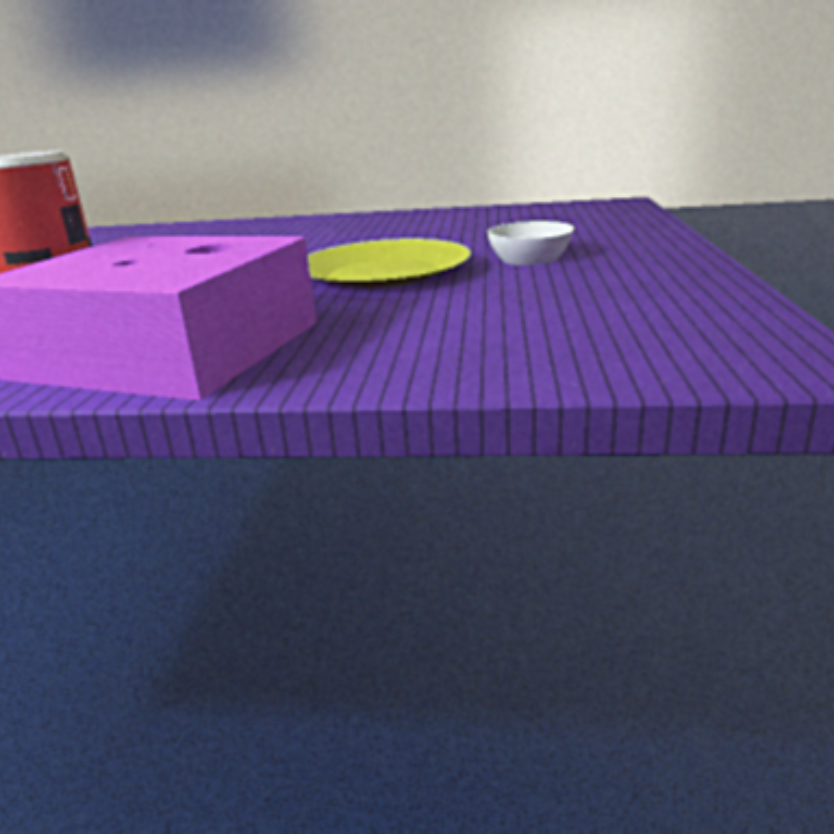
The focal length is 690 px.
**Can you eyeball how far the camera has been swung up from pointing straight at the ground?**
65 degrees

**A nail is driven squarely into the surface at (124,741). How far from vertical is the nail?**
0 degrees

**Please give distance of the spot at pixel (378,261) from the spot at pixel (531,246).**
142 millimetres

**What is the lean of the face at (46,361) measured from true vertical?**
0 degrees

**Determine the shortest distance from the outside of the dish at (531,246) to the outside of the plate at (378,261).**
22 millimetres

